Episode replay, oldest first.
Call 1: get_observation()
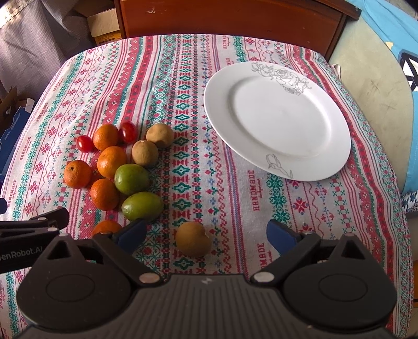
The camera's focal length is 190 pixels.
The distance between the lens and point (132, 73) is 26.4 cm.
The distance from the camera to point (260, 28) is 28.8 cm.
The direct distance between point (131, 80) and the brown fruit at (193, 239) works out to 24.8 cm.
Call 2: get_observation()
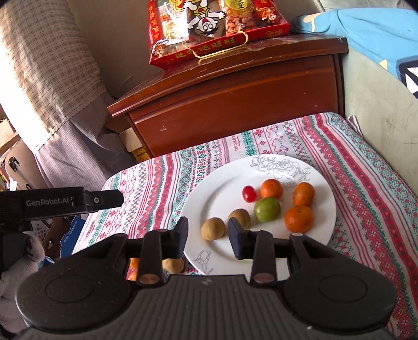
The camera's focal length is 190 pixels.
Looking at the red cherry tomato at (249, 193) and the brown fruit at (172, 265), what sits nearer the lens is the brown fruit.
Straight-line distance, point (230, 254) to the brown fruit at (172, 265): 6.9 cm.
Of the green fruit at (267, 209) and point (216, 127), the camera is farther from point (216, 127).
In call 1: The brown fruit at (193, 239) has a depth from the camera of 14.4 cm.
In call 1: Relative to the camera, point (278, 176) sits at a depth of 19.5 cm.
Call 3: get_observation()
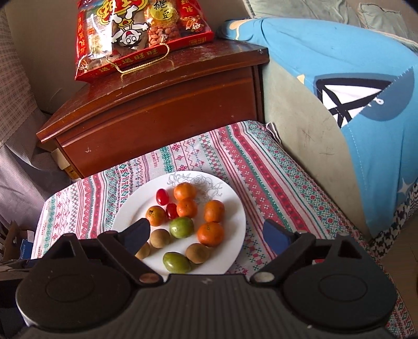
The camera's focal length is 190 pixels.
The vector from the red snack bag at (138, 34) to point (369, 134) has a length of 52.0 cm.
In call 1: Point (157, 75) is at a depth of 25.6 cm.
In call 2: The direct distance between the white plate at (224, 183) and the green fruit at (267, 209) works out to 10.1 cm.
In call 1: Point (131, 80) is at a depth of 25.6 cm.
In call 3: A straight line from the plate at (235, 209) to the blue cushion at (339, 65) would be 22.7 cm long.
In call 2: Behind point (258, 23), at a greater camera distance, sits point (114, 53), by 25.9 cm.
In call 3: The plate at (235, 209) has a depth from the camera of 26.7 cm.
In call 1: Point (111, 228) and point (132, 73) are 24.3 cm apart.
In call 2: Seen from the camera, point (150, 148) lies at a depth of 44.1 cm.
